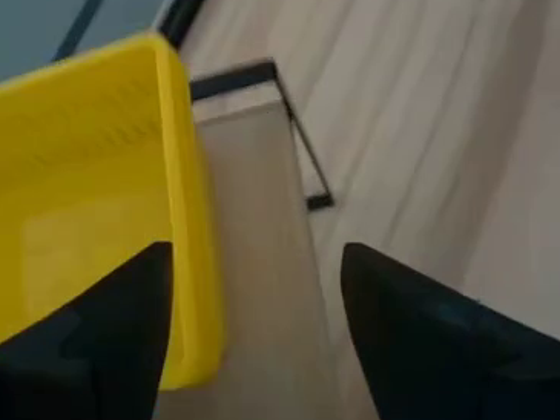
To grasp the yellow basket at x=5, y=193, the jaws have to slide left.
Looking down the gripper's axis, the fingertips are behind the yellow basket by six inches.
